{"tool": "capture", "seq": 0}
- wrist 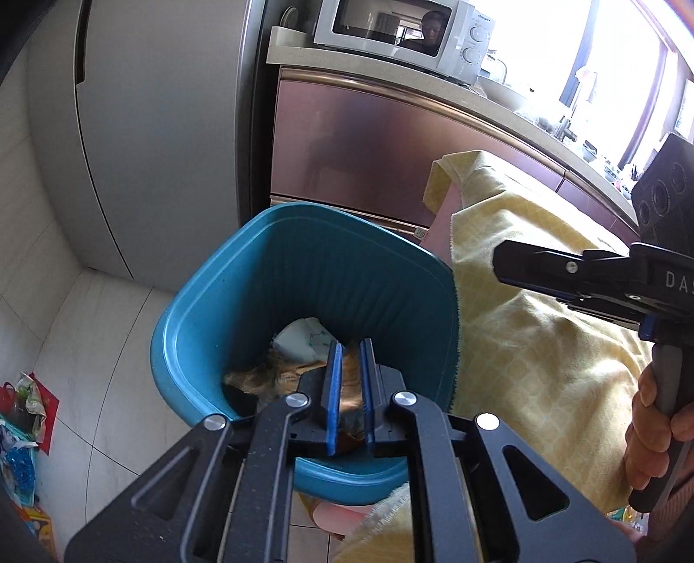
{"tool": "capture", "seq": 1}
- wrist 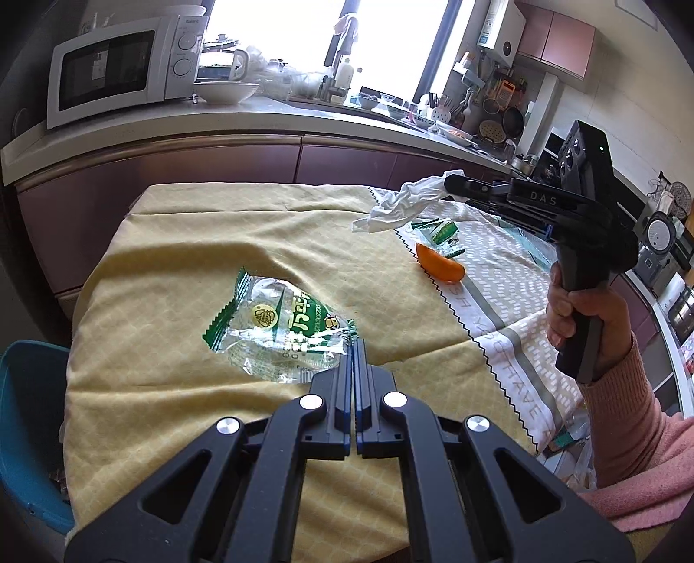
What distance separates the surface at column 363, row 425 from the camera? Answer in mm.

Approximately 74 mm.

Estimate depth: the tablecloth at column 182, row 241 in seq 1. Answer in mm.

Around 218 mm.

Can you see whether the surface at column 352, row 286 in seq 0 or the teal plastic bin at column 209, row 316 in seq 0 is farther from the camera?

The farther one is the surface at column 352, row 286 in seq 0.

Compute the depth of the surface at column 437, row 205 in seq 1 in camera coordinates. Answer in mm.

Its depth is about 485 mm.

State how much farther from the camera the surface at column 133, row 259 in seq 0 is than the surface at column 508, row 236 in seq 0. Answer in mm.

It's 509 mm deeper.

